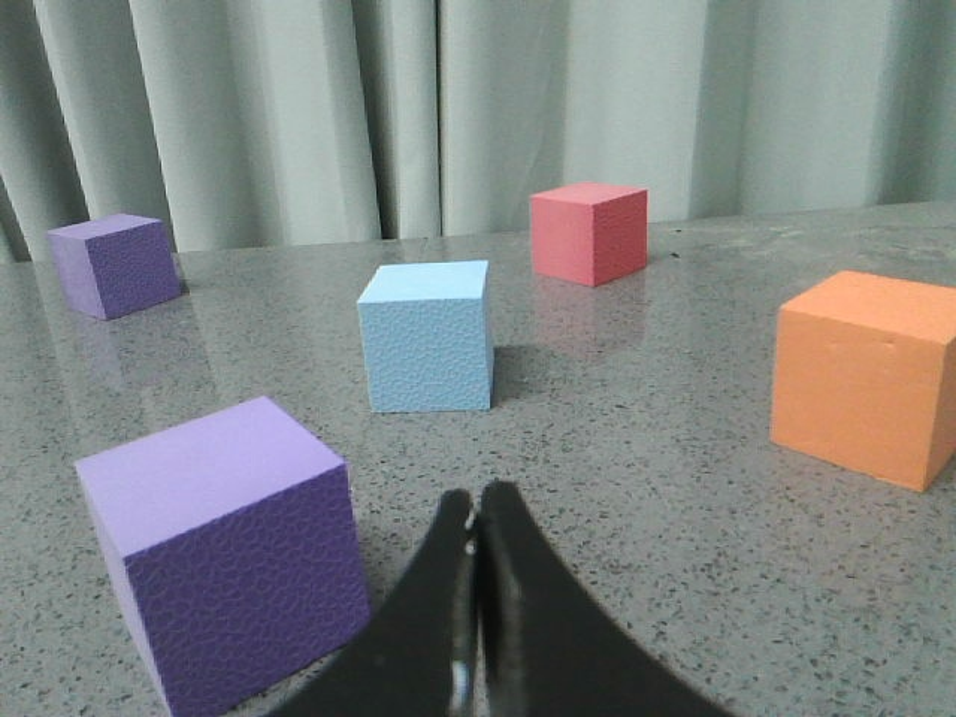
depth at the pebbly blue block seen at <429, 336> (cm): 35.2
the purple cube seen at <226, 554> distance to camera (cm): 19.7
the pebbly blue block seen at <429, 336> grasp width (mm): 62
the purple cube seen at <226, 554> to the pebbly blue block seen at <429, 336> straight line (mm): 172
